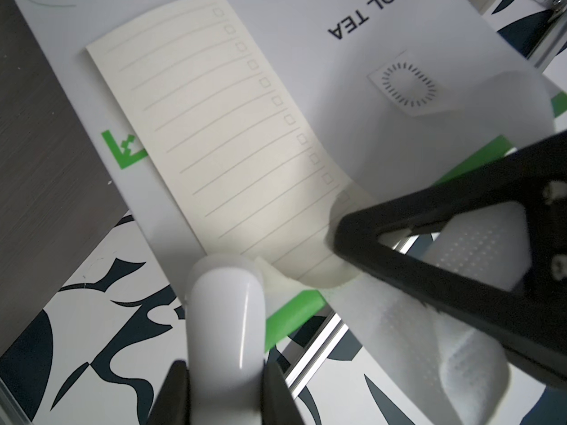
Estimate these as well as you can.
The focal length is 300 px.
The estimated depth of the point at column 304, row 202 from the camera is 0.13 metres.
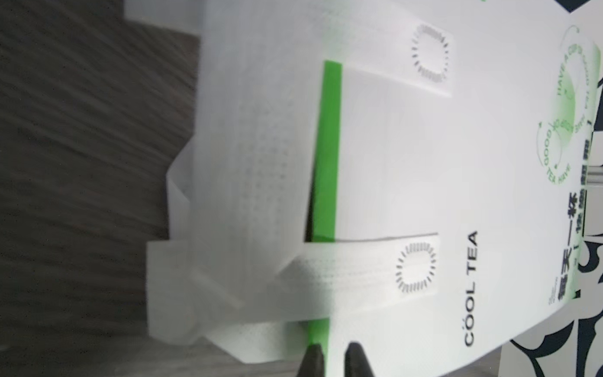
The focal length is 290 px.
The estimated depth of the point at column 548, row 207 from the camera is 0.18 metres.
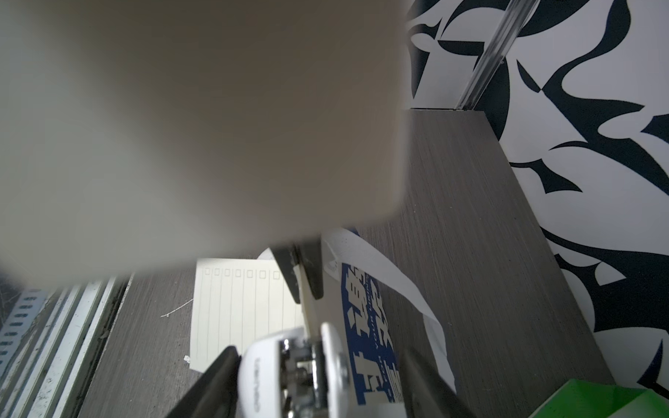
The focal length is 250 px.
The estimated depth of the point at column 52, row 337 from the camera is 0.33 metres.
